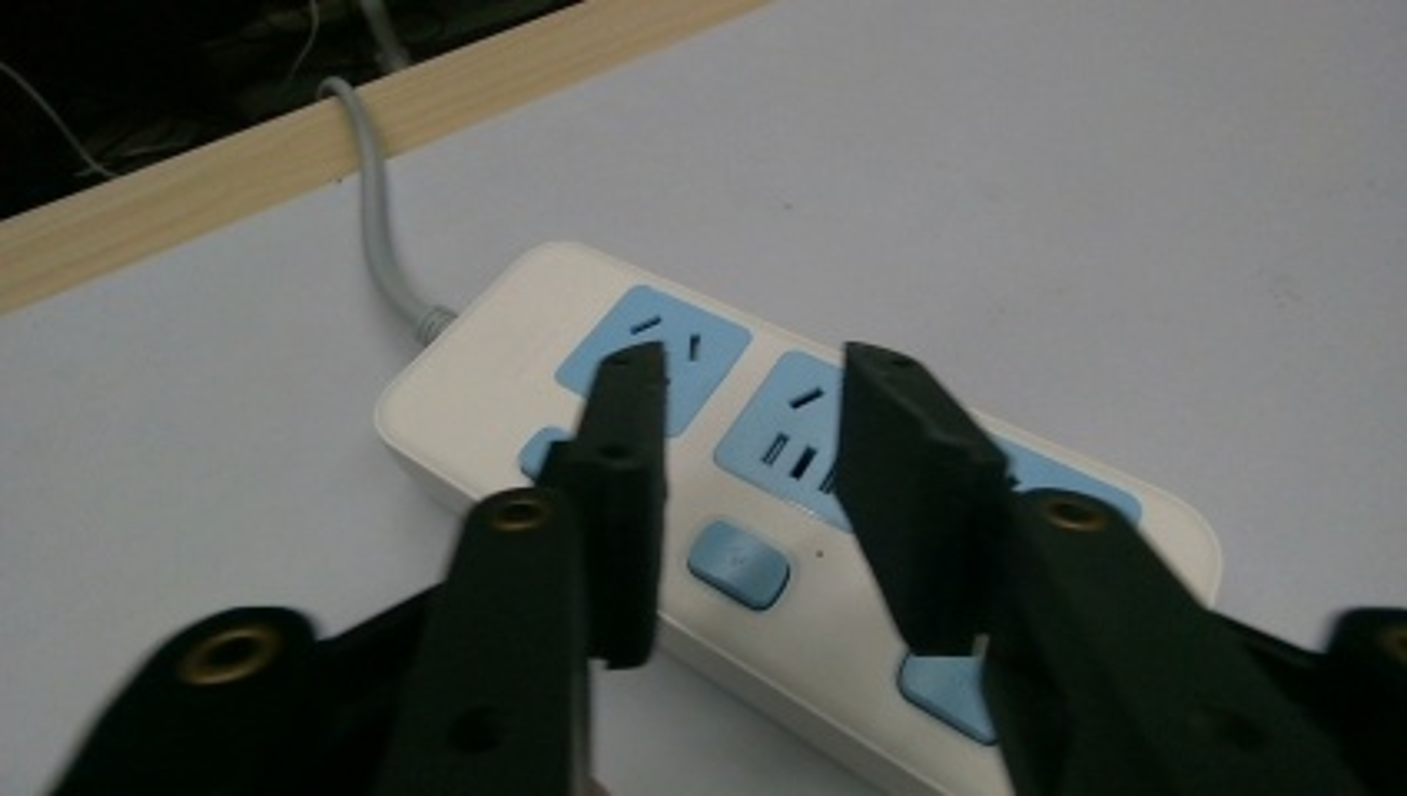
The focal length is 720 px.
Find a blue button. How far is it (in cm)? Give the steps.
Position in the image: (741, 562)
Edge pixels: (695, 537), (781, 589)
Span in pixels = √((781 − 695)² + (589 − 537)²) = 100 px
Actual span ≈ 1.8 cm
Depth = focal length × actual span / span in pixels = 720 × 1.8 / 100 = 13.0 cm
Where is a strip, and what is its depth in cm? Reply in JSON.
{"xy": [479, 389], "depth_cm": 16.2}
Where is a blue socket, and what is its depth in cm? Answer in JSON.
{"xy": [798, 439], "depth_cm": 14.7}
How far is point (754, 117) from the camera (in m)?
0.258
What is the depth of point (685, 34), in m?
0.308
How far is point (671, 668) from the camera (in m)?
0.151
